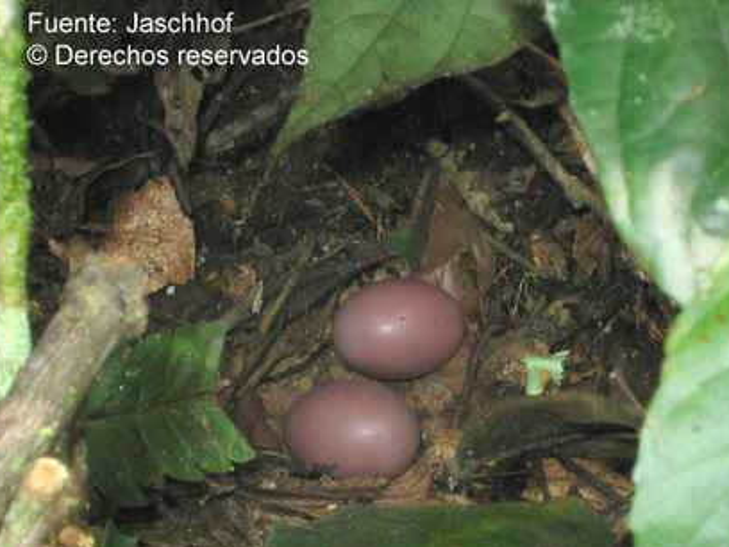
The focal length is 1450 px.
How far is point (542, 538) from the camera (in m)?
0.37
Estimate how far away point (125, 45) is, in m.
0.47
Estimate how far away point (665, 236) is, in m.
0.29
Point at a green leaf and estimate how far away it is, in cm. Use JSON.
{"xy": [159, 415], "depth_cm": 40.5}
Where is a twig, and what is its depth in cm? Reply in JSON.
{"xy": [538, 149], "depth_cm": 48.0}
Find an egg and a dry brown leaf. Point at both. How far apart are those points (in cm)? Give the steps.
Egg: at (397, 329), depth ~ 47.3 cm
Dry brown leaf: at (456, 252), depth ~ 50.4 cm
Offset in the image plane ~ 3.3 cm
Depth offset = 50.4 - 47.3 = 3.1 cm
Straight-line distance = sqrt(offset in the image plane**2 + depth offset**2) = sqrt(3.3**2 + 3.1**2) = 4.5 cm
